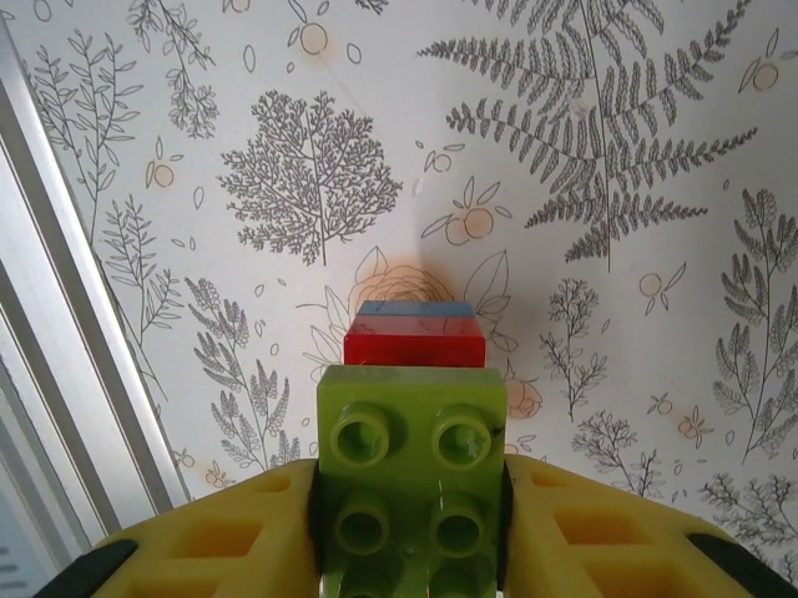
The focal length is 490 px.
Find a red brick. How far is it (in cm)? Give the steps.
Location: (415, 338)
Endpoints: (344, 339), (485, 342)
Apparent span = sqrt((485 - 344)**2 + (342 - 339)**2) = 141 px
Physical span ~ 3.1 cm
Depth = focal length * physical span / apparent span = 490 * 3.1 / 141 = 10.8 cm
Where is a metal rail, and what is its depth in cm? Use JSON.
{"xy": [50, 373], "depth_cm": 20.5}
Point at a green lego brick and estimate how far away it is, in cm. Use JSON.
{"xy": [413, 436], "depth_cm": 8.2}
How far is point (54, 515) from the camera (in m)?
0.230
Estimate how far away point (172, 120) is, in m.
0.168
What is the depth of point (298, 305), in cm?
18.8
